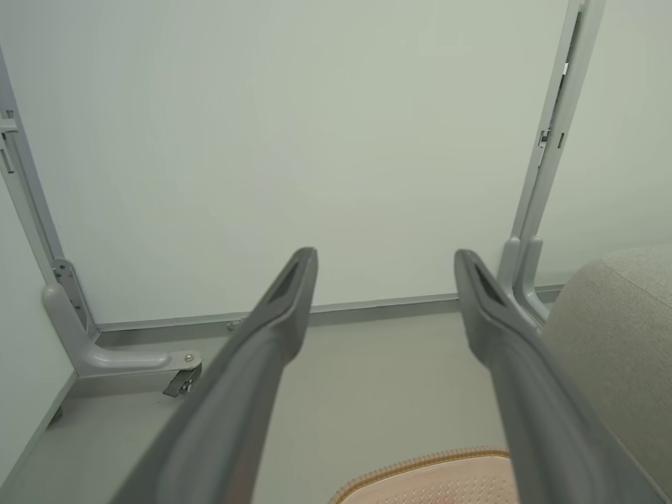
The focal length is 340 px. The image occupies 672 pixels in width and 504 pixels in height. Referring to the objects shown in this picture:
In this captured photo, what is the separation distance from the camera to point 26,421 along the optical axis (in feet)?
1.695

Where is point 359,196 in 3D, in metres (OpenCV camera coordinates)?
(0.049, -0.115, 0.699)

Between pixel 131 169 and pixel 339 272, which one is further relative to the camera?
pixel 339 272

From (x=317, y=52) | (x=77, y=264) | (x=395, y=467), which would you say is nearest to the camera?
(x=395, y=467)

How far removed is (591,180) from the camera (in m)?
0.746

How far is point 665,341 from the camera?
39.9cm

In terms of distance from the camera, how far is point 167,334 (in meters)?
0.817

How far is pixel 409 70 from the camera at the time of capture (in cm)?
59.7

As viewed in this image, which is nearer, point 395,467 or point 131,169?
point 395,467

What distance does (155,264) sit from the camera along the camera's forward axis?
708 millimetres

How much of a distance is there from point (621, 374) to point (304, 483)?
1.676ft

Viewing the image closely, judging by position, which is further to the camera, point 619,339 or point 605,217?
point 605,217

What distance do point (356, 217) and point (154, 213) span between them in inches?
15.05

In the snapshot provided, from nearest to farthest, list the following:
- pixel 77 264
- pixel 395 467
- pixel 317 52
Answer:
1. pixel 395 467
2. pixel 317 52
3. pixel 77 264

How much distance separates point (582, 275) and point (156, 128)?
0.776 m

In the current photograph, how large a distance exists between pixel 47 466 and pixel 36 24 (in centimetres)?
67.7

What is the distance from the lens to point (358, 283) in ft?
2.630

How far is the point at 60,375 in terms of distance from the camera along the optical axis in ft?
1.963

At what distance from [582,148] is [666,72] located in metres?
0.245

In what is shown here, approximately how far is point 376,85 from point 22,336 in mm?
677

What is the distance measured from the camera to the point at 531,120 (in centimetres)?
66.8

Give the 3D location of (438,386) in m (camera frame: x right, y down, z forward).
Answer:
(0.214, 0.283, 0.698)

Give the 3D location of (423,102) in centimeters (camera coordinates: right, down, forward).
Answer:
(16.6, -28.6, 62.6)
